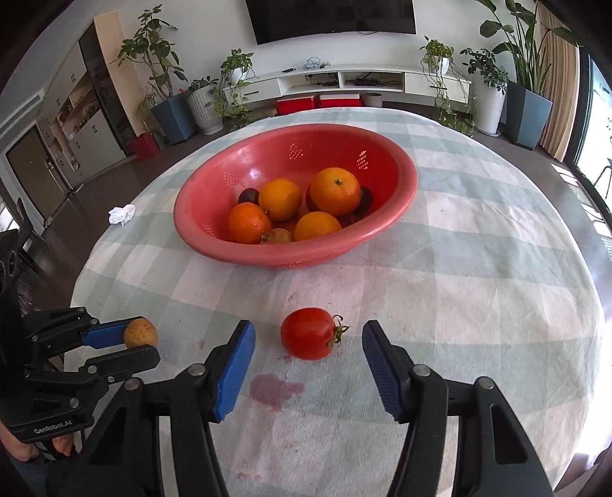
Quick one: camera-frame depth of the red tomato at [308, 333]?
~123 mm.
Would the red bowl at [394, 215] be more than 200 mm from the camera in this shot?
Nope.
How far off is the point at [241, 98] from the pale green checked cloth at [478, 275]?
~2076 mm.
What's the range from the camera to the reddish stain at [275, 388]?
~130 mm.
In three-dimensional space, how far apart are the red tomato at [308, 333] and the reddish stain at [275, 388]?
~45 mm.
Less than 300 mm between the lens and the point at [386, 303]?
Yep.
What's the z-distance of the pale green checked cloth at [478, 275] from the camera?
~148 mm.
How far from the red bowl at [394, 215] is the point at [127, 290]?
~260 mm.
